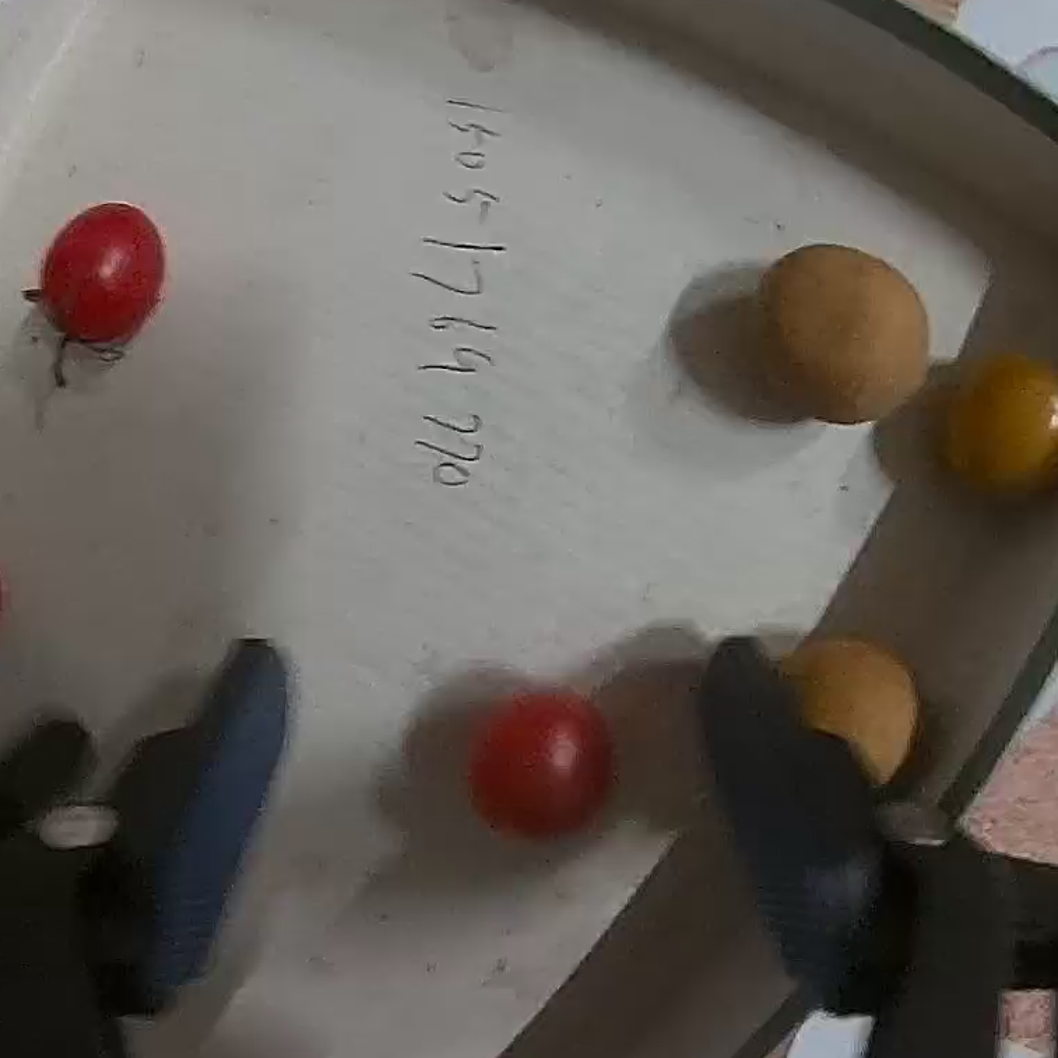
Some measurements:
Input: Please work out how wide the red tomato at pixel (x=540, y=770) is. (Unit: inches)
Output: Roughly 0.8 inches
